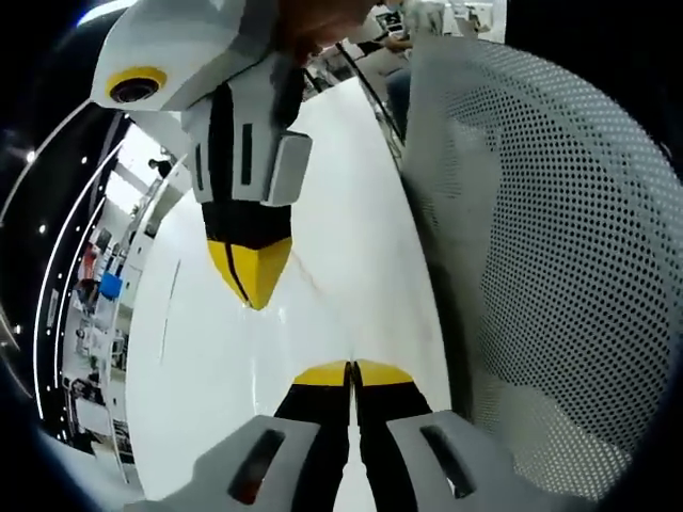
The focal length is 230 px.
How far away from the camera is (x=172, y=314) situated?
40.2 cm

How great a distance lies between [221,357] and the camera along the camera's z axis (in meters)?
0.266

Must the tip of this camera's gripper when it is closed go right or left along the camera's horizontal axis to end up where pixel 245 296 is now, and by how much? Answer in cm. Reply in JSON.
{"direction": "left", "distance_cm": 5.9}

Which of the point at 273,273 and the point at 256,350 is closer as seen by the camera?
the point at 273,273

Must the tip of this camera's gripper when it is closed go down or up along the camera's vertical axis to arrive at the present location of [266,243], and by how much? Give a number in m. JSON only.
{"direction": "up", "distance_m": 0.057}

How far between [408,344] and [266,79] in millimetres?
198

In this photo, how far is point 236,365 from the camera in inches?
9.76

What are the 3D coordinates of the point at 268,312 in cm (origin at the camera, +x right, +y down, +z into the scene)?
(-9.8, 6.7, 26.2)

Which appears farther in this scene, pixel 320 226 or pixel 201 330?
pixel 201 330

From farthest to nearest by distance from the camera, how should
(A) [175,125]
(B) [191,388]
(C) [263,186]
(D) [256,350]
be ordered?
1. (A) [175,125]
2. (B) [191,388]
3. (D) [256,350]
4. (C) [263,186]

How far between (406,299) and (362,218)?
11.1 centimetres

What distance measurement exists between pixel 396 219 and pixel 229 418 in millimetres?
331

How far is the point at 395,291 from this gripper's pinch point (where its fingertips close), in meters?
0.092

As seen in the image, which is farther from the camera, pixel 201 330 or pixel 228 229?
pixel 201 330

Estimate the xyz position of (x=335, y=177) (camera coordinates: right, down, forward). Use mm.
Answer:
(-18, -117, 318)

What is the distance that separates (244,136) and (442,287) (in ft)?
0.621

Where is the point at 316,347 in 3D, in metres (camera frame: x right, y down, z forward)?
(-0.032, 0.089, 0.212)

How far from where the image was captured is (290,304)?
0.822 feet

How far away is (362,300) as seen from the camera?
21.4 centimetres

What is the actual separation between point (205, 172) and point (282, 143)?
0.175 ft

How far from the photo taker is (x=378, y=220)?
0.248m

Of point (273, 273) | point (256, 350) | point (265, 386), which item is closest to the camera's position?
point (273, 273)

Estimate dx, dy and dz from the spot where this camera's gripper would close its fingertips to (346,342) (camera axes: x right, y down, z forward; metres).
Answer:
(0.001, 0.029, 0.076)

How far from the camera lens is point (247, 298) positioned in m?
0.126

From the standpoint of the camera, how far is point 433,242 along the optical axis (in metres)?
0.208

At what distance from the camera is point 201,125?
8.5 cm

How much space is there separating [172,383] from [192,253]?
0.315 metres
